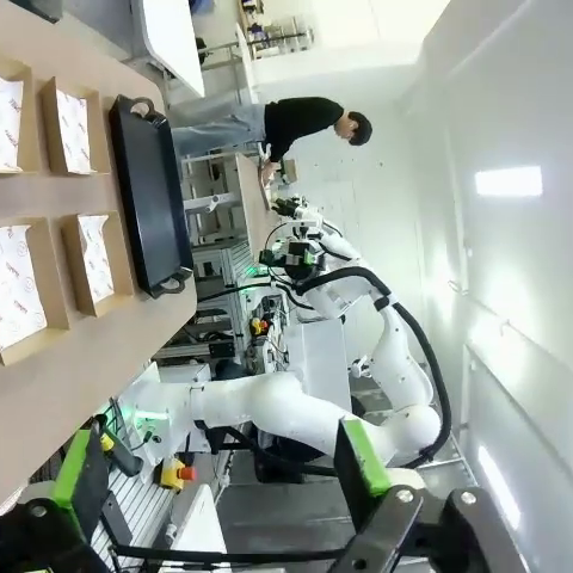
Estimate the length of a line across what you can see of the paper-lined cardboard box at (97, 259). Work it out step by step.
Real size: about 14.9 cm
Edges: (89, 213), (107, 311)
Size in the image = sqrt((107 - 89)^2 + (311 - 213)^2) = 100 px
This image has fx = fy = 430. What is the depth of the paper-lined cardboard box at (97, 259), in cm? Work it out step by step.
Distance = focal length * real size / size in the image = 430 * 14.9 / 100 = 64.1 cm
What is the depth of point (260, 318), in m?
2.656
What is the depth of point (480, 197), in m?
3.058
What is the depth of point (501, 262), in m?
2.864
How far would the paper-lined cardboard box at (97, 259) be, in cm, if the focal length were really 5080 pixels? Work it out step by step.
Distance = focal length * real size / size in the image = 5080 * 14.9 / 100 = 756.9 cm
